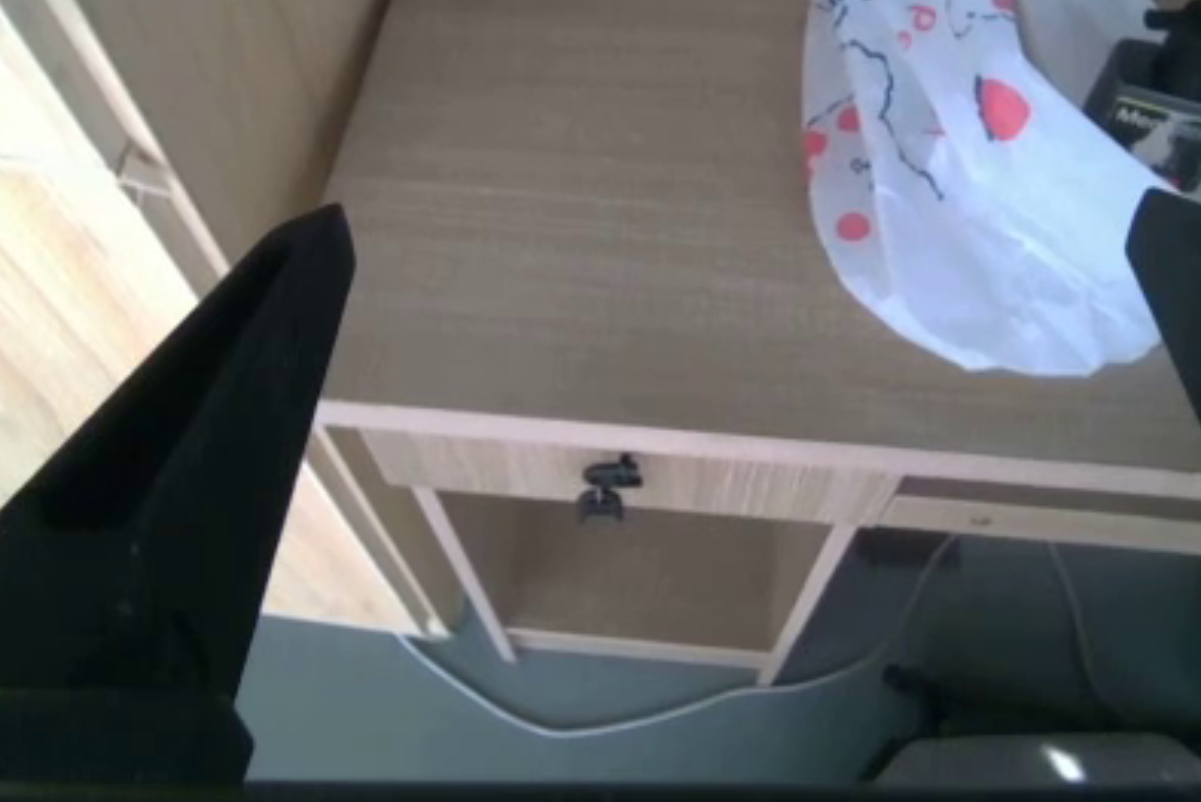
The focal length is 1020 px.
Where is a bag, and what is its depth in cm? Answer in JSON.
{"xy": [980, 190], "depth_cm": 42.6}
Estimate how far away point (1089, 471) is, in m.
0.439
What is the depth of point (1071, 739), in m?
0.976
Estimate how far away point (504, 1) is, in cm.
59.0
